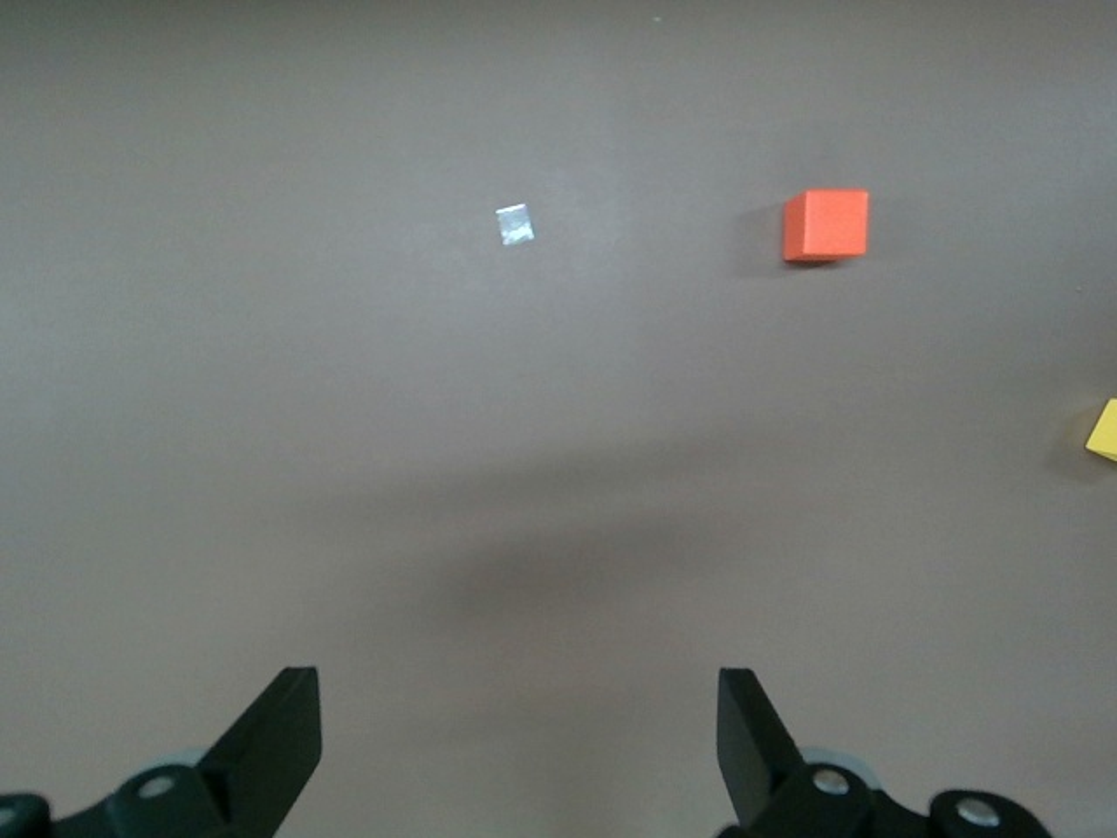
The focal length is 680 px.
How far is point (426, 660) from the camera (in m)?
0.604
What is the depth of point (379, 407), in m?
0.568
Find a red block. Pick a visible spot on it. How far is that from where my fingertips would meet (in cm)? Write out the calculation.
Where the fingertips would meet: pixel (521, 682), depth ≈ 16.4 cm
Red block: pixel (824, 219), depth ≈ 50.9 cm
Forward = object depth - fingertip depth = 50.9 - 16.4 = 34.5 cm
Right of the fingertips ≈ 20.7 cm
Down from the fingertips ≈ -21.9 cm
Total distance = sqrt(forward^2 + right^2 + down^2) = sqrt(34.5^2 + 20.7^2 + (-21.9)^2) = 45.8 cm
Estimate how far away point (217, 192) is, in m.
0.538
